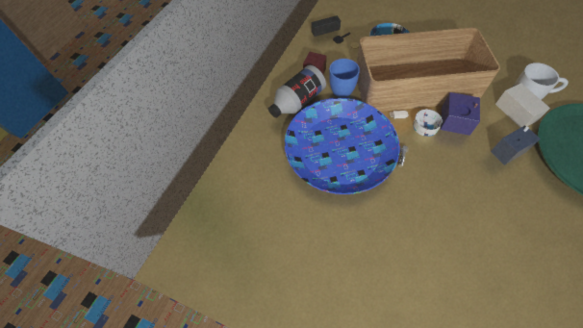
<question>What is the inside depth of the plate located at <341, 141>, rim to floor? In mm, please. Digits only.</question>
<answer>28</answer>
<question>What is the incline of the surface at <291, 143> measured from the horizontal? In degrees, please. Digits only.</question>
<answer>40</answer>
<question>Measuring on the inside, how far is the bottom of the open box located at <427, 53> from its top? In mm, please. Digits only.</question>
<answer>97</answer>
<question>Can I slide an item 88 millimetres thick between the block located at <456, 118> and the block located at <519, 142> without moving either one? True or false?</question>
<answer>false</answer>
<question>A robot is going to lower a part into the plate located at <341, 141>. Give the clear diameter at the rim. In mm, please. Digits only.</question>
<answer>241</answer>
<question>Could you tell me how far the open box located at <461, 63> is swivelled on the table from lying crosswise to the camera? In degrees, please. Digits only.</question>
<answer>5</answer>
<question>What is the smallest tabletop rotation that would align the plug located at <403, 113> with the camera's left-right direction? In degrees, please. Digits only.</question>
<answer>2</answer>
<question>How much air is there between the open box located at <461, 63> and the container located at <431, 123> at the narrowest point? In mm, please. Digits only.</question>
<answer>26</answer>
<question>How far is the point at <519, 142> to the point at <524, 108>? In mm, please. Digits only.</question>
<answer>106</answer>
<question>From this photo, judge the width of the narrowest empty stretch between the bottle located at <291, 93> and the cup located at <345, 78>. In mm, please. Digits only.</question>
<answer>11</answer>
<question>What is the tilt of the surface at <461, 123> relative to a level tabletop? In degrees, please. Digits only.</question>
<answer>89</answer>
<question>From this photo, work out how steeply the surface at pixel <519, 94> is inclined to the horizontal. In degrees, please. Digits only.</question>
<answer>1</answer>
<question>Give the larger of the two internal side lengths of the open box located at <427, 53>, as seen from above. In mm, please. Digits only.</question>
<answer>281</answer>
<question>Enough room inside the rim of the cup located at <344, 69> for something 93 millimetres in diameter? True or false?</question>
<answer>false</answer>
